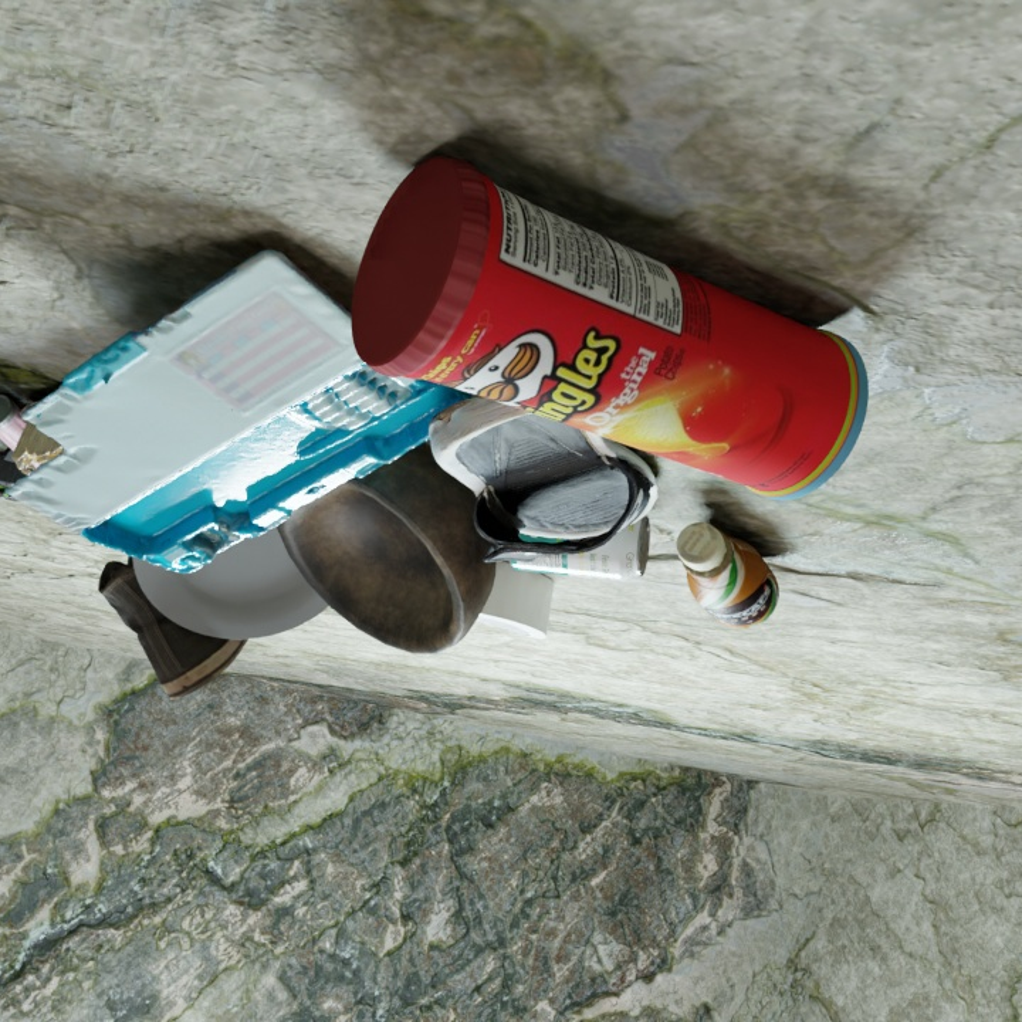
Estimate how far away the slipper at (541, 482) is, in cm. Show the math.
Edges: (429, 447), (646, 525)
Actual size across the line of sight ≈ 14.0 cm
Apparent size = √((646 − 429)² + (525 − 447)²) = 231 px
Focal length ≈ 1300 px
Depth = focal length × actual size / apparent size = 1300 × 14.0 / 231 = 78.8 cm
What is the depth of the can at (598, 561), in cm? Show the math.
Edges: (512, 566), (648, 523)
Actual size across the line of sight ≈ 10.6 cm
Apparent size = √((648 − 512)² + (566 − 523)²) = 143 px
Depth = focal length × actual size / apparent size = 1300 × 10.6 / 143 = 96.4 cm
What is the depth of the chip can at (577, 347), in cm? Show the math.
Edges: (369, 237), (847, 458)
Actual size across the line of sight ≈ 22.2 cm
Apparent size = √((847 − 369)² + (458 − 237)²) = 527 px
Depth = focal length × actual size / apparent size = 1300 × 22.2 / 527 = 54.8 cm
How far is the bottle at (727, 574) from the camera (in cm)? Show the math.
Edges: (681, 531), (767, 617)
Actual size across the line of sight ≈ 9.1 cm
Apparent size = √((767 − 681)² + (617 − 531)²) = 122 px
Depth = focal length × actual size / apparent size = 1300 × 9.1 / 122 = 97.0 cm
